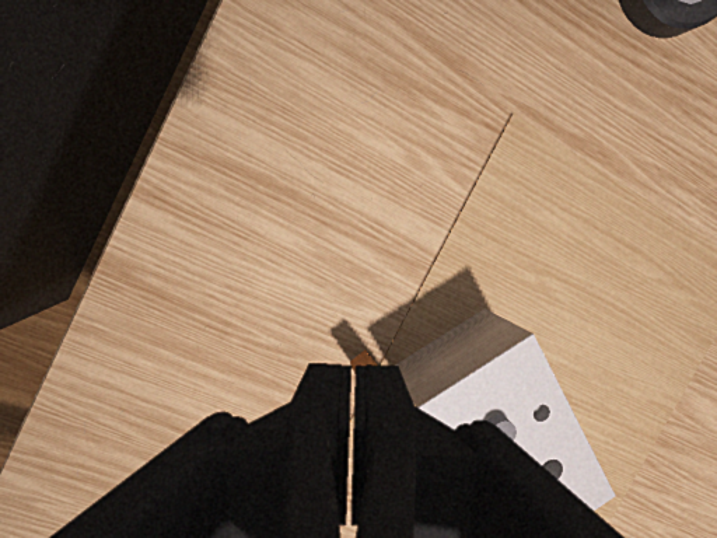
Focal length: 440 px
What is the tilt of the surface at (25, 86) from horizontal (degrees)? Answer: 90 deg
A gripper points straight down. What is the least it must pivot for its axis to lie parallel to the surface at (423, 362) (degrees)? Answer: 0 deg
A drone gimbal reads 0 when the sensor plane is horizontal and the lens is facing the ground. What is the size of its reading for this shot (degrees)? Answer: 13 deg
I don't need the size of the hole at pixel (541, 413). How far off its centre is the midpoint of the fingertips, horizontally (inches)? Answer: 7 in
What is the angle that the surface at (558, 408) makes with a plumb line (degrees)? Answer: 90 deg
